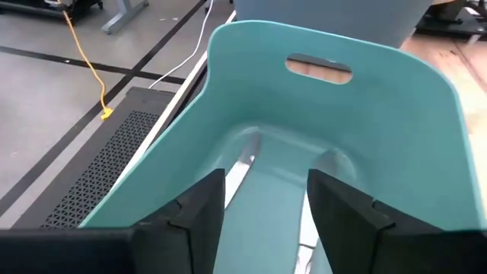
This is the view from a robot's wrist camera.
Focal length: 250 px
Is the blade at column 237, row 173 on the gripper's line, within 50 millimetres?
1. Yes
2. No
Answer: 2. No
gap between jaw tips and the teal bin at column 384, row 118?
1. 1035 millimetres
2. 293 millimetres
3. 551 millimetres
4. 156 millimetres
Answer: 4. 156 millimetres
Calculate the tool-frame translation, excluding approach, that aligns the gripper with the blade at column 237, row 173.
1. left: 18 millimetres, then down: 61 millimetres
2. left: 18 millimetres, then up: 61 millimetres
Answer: 1. left: 18 millimetres, then down: 61 millimetres
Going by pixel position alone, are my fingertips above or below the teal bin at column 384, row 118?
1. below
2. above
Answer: 1. below
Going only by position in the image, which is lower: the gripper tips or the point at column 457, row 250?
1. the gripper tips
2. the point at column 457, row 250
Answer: 2. the point at column 457, row 250
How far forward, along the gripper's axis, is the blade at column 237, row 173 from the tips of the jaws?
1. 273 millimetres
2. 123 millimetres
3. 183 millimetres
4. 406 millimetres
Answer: 2. 123 millimetres
